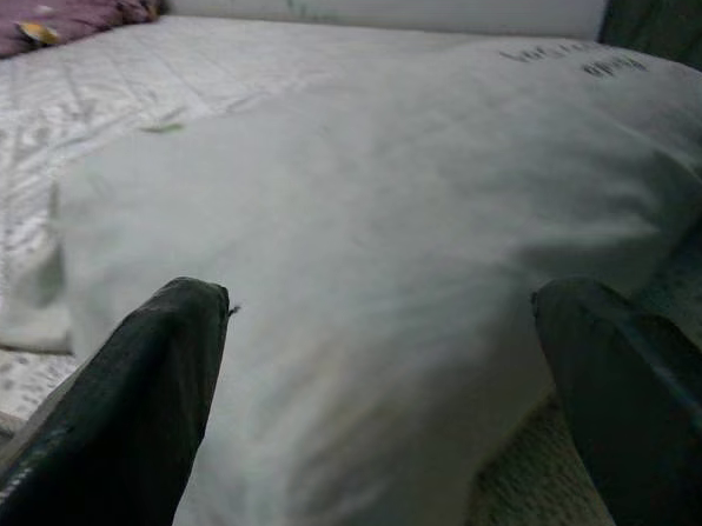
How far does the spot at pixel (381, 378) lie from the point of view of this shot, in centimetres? 15.6 cm
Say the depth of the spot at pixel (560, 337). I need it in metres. 0.094 m
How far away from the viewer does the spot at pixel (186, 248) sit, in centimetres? 22.0 cm
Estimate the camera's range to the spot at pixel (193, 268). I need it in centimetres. 21.0 cm
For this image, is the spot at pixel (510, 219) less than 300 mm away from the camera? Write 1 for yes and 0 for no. 1
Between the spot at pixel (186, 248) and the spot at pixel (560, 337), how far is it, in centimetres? 17.2 cm
